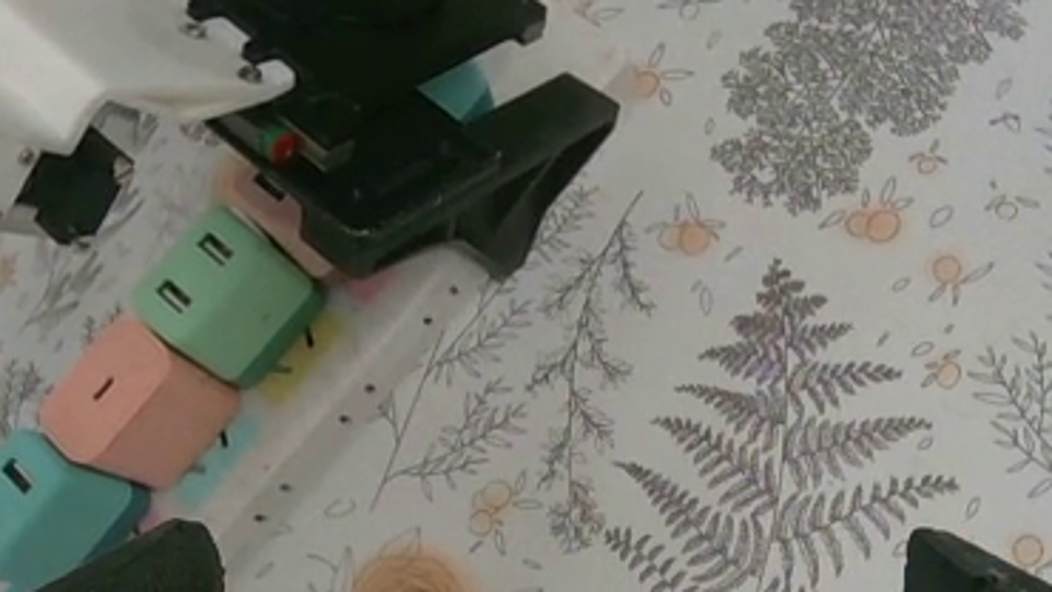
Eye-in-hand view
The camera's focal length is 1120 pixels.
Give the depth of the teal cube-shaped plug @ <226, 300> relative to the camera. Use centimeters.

Approximately 32.0 centimeters.

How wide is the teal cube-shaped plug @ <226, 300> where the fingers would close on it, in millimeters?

Around 47 millimeters, I'd say.

